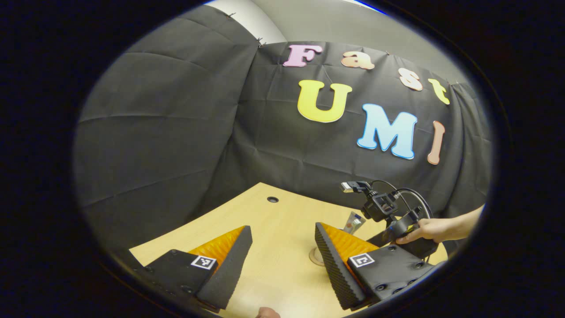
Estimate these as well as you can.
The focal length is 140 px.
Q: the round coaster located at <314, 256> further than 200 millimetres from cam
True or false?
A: true
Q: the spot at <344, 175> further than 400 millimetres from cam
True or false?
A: true
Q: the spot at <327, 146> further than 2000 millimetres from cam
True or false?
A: false
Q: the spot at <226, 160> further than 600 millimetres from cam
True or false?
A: true
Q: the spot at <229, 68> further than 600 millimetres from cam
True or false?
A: true
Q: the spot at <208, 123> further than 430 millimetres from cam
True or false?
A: true
